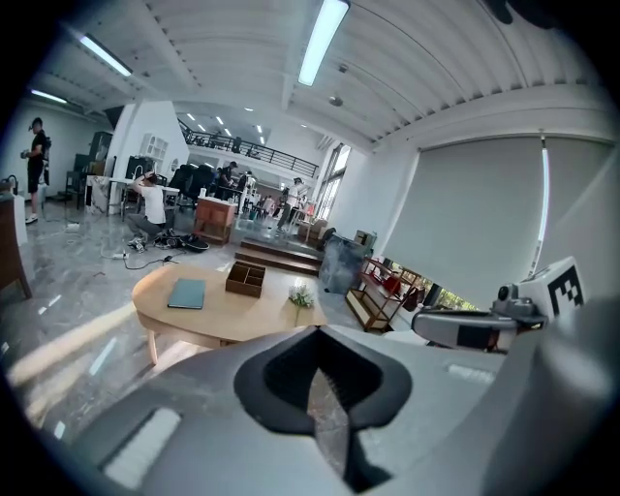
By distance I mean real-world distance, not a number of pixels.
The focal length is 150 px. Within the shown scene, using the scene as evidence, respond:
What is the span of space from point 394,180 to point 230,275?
237.8 cm

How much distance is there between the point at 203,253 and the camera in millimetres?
1800

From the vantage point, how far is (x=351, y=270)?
1986 mm

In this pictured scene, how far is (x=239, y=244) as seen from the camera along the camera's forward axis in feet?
8.327

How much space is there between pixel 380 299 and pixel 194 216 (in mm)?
3650

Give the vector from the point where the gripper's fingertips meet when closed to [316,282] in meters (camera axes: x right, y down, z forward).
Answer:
(0.031, 0.424, 2.122)

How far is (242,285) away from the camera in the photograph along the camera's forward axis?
69.9 cm

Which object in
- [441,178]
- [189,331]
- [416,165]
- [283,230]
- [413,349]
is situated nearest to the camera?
[413,349]

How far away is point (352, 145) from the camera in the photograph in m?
2.436

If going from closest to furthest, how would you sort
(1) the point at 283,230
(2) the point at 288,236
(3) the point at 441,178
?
(3) the point at 441,178 → (2) the point at 288,236 → (1) the point at 283,230

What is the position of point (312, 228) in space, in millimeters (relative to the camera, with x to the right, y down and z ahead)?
(-37, -634, 3893)

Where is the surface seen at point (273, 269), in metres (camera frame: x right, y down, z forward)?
(-0.609, 0.277, 2.164)

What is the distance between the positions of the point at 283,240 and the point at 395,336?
2.664 m

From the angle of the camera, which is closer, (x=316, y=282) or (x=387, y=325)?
(x=387, y=325)

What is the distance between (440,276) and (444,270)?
73 millimetres

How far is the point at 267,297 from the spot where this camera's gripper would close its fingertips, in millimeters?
740

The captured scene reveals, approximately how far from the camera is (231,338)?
449 millimetres

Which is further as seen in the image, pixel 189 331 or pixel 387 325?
pixel 387 325

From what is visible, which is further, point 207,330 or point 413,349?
point 207,330

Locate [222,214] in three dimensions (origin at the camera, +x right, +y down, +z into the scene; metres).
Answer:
(-1.490, -0.606, 2.118)

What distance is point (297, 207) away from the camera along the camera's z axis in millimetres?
3941

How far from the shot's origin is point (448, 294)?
1.205 meters

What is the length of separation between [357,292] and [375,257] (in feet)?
1.856

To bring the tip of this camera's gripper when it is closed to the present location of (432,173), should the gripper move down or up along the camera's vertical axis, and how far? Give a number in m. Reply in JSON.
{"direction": "up", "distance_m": 1.061}

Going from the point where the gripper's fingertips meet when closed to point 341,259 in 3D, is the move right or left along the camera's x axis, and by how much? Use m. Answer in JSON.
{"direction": "right", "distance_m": 0.361}

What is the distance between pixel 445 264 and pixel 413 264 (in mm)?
391

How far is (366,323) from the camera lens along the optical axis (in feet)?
4.666
